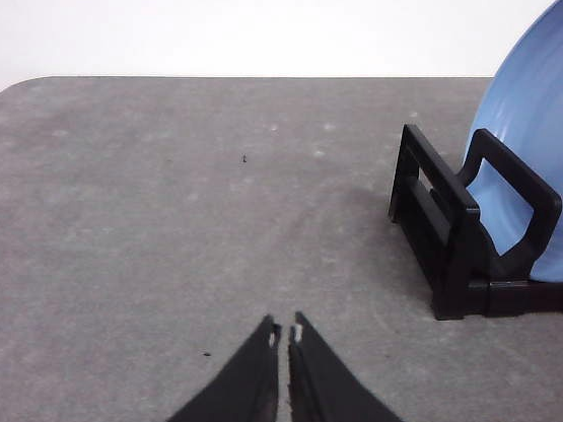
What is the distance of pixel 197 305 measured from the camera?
1.015ft

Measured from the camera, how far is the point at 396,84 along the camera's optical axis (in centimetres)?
70.9

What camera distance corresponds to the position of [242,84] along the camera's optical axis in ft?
2.34

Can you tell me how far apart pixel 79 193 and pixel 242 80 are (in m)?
0.37

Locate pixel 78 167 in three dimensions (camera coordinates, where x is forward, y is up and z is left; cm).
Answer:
(48.1, 4.5, 21.0)

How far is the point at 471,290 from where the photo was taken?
0.28 m

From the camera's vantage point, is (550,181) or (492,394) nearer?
(492,394)

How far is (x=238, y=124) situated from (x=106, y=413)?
1.315 ft

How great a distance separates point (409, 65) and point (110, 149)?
46.3 centimetres

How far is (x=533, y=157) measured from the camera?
0.34 metres

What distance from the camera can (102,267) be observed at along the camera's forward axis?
0.34 meters

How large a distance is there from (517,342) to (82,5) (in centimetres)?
70.6

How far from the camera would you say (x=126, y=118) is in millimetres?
597

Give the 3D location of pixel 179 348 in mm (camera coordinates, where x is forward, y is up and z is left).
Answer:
(279, -83, 62)

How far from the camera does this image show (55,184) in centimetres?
45.1

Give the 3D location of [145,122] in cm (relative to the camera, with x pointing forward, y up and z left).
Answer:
(58.6, 11.2, 17.2)

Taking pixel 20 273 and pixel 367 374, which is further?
pixel 20 273

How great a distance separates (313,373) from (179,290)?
246 mm

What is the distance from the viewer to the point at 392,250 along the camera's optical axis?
362 millimetres

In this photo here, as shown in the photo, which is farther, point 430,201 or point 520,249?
point 430,201

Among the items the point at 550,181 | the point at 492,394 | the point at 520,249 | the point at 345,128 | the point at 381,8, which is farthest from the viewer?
the point at 381,8

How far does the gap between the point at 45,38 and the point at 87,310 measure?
571 millimetres

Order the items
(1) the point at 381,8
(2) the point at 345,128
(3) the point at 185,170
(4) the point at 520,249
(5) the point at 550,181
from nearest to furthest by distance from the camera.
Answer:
(4) the point at 520,249
(5) the point at 550,181
(3) the point at 185,170
(2) the point at 345,128
(1) the point at 381,8
